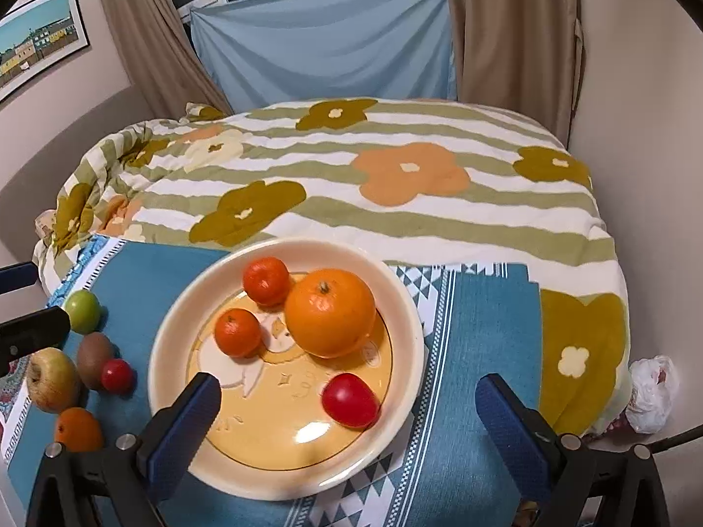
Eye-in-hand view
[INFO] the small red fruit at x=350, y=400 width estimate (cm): 3.7
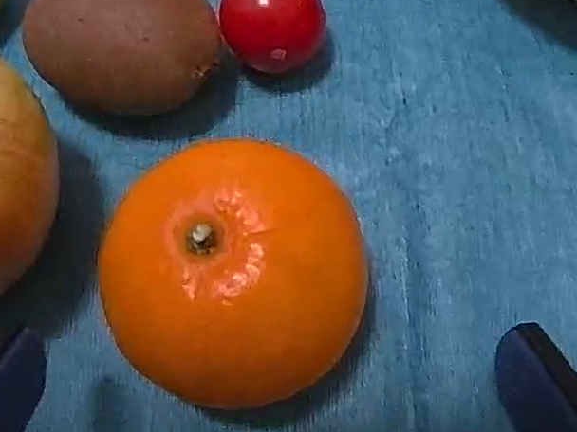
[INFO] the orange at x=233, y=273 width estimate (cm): 5.3
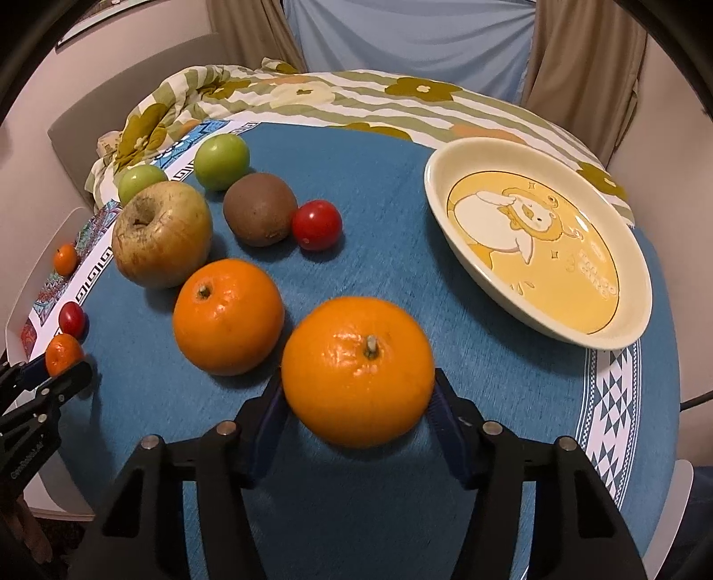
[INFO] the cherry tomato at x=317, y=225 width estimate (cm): 3.0
